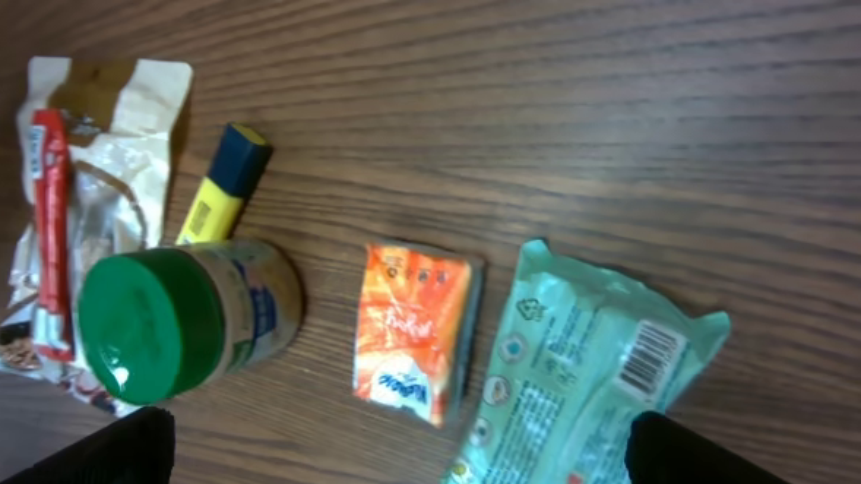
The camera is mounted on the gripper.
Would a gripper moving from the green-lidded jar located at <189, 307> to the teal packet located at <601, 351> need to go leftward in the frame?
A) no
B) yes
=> A) no
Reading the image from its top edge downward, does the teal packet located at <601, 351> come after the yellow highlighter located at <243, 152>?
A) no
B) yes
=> B) yes
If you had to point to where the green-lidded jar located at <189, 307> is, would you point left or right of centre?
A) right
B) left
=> B) left
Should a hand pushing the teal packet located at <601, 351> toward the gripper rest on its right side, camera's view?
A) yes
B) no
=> A) yes
